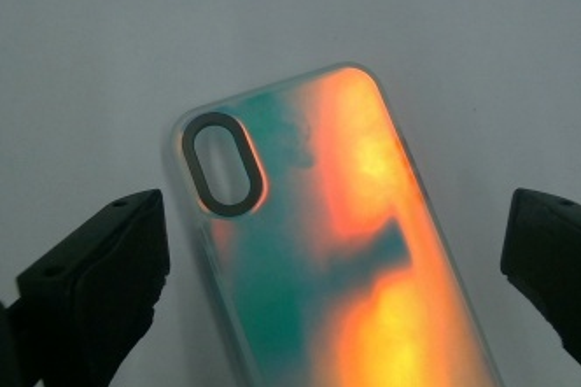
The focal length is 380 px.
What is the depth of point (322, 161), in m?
0.13
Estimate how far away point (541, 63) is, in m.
0.16
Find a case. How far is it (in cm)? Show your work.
Position in the image: (342, 233)
Edge pixels: (211, 296), (434, 219)
Size in the image = sqrt((434 - 211)^2 + (296 - 219)^2) = 236 px
Real size: about 8.3 cm
Distance from the camera = focal length * real size / size in the image = 380 * 8.3 / 236 = 13.4 cm
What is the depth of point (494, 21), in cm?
15.6
